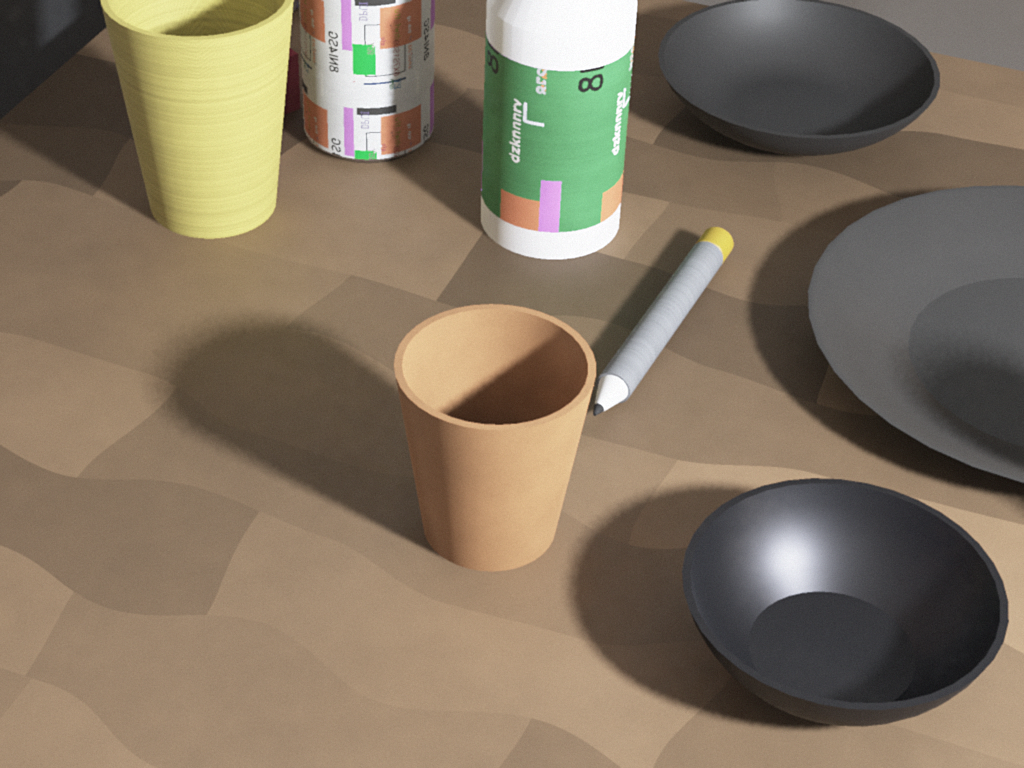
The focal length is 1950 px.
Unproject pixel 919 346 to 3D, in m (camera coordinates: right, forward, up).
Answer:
(0.181, 0.868, 0.017)

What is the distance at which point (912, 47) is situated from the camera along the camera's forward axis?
1026 millimetres

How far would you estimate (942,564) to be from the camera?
28.75 inches

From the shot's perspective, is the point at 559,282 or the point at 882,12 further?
the point at 882,12

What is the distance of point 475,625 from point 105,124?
0.397m

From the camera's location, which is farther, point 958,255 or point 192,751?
point 958,255

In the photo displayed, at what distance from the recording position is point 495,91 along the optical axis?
34.59 inches

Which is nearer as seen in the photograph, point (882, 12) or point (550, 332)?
point (550, 332)

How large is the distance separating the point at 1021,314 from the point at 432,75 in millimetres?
309

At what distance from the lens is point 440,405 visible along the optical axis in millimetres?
762

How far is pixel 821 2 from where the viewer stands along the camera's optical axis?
105.7 centimetres

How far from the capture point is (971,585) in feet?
2.354

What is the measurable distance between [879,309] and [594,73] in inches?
6.57

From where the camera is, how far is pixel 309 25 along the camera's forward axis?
93.8cm

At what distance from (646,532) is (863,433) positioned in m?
0.115

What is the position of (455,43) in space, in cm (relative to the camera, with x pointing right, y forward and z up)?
(-3.1, 107.4, 18.8)

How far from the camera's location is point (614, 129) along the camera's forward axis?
887mm
